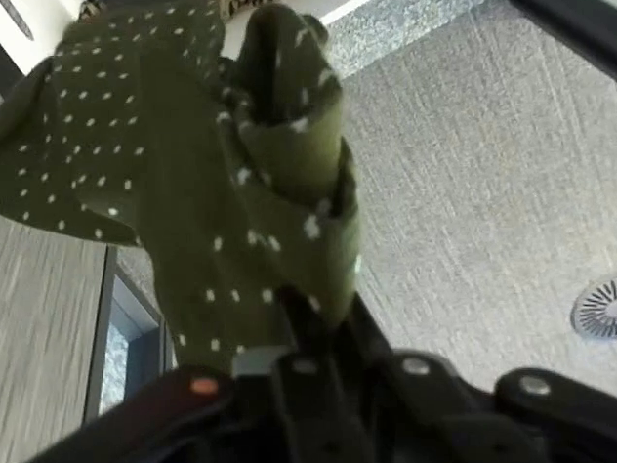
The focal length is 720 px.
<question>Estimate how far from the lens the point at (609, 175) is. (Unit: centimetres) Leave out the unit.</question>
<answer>179</answer>
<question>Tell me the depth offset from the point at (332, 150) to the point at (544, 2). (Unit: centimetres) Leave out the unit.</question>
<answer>122</answer>
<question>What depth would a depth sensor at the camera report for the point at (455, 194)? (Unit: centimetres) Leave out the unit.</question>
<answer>175</answer>
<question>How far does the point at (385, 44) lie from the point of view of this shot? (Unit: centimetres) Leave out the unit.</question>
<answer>151</answer>
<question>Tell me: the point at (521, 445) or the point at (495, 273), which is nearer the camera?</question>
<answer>point at (521, 445)</answer>
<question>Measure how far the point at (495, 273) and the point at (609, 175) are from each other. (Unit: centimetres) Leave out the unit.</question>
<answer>34</answer>
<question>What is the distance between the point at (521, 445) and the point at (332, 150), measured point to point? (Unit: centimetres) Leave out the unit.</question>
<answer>7</answer>
